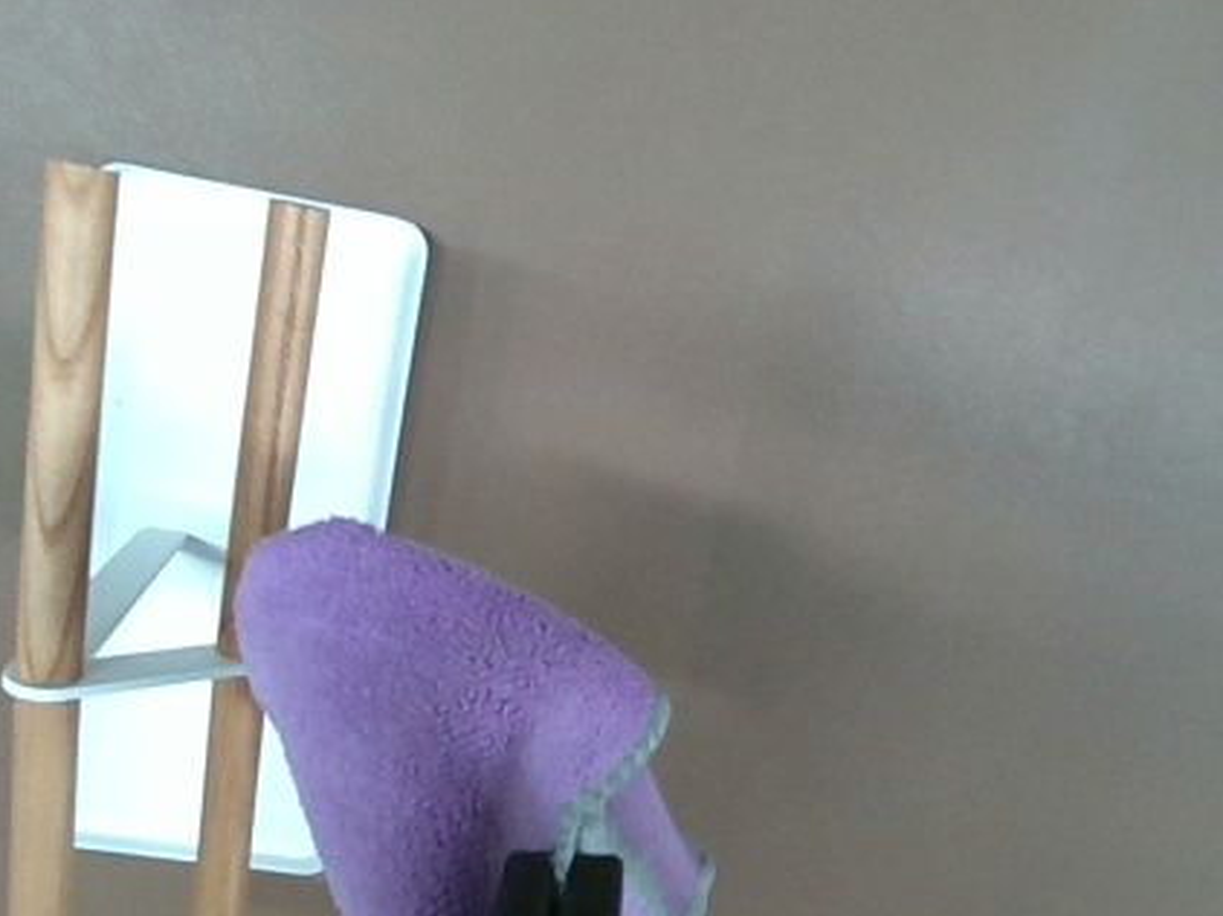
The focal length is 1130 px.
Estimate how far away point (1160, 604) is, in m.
0.441
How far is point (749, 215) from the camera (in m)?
0.381
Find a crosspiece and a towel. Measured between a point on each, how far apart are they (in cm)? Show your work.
Crosspiece: pixel (134, 671), depth ≈ 27.7 cm
Towel: pixel (444, 731), depth ≈ 17.3 cm
Offset across the image ≈ 9.4 cm
Depth offset = 27.7 − 17.3 = 10.4 cm
Distance = √(offset across the image² + depth offset²) = √(9.4² + 10.4²) = 14.0 cm
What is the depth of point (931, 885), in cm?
46.3
